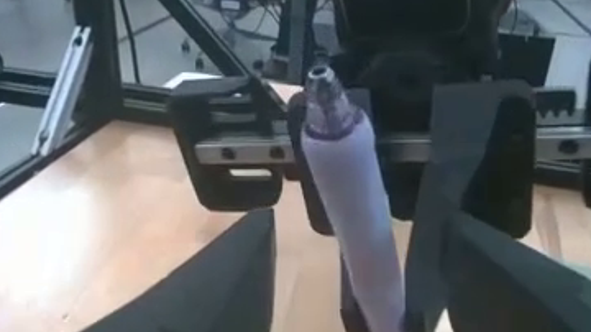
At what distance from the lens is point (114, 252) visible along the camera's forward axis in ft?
1.391

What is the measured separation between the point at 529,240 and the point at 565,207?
0.260 feet

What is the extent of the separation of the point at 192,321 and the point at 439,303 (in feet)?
0.291

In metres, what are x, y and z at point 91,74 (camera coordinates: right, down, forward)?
(-0.233, -0.104, 0.608)

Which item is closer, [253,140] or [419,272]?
[419,272]

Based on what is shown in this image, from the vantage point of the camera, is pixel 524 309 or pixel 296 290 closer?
pixel 524 309

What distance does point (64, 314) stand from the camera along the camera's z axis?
0.362 metres

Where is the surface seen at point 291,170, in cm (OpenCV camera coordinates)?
(-0.2, 0.2, 20.9)

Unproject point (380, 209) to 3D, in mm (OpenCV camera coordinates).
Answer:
(19, 10, 121)

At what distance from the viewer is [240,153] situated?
20.6cm

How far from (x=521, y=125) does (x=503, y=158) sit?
0.45 inches

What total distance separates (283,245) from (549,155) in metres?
0.284

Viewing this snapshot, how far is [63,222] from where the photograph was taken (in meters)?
0.456

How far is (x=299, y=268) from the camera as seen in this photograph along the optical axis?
1.360 ft

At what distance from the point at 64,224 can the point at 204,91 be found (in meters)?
0.308

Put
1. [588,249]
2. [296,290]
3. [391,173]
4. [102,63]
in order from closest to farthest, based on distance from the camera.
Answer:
[391,173]
[296,290]
[588,249]
[102,63]

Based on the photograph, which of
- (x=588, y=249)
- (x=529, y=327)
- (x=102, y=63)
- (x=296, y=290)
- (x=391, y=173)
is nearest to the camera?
(x=529, y=327)

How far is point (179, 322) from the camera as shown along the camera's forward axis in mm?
62

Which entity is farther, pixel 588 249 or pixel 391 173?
pixel 588 249

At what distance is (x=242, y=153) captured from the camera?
0.206 m

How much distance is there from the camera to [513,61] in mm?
2255

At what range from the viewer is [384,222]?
124 millimetres
